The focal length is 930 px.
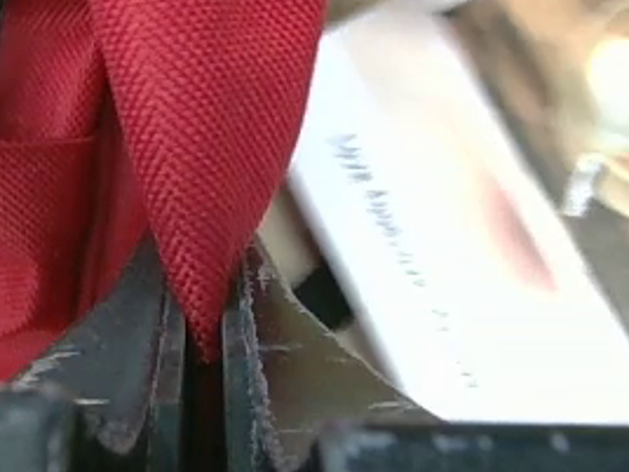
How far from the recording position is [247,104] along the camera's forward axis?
0.354ft

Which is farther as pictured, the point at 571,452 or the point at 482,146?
the point at 482,146

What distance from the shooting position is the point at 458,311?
29.0cm

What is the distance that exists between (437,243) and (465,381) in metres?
0.042

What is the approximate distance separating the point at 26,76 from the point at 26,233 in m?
0.029

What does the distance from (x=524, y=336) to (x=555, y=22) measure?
100 mm

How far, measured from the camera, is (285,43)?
0.364 ft

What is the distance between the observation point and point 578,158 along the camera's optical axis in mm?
296

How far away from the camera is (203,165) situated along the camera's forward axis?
0.103 m

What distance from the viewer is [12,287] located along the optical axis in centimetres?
16.9

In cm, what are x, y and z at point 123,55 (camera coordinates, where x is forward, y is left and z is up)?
(9.9, 2.1, 2.0)

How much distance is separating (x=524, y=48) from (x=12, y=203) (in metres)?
0.192

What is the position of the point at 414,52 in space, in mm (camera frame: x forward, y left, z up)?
(299, -32, 60)

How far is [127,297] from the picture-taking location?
108mm

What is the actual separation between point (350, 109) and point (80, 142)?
0.148 m

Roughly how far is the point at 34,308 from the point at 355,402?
10.4 centimetres

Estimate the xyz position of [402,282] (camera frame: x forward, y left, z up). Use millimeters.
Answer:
(291, -26, -14)

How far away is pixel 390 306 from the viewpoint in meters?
0.290

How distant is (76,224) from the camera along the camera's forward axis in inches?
6.58
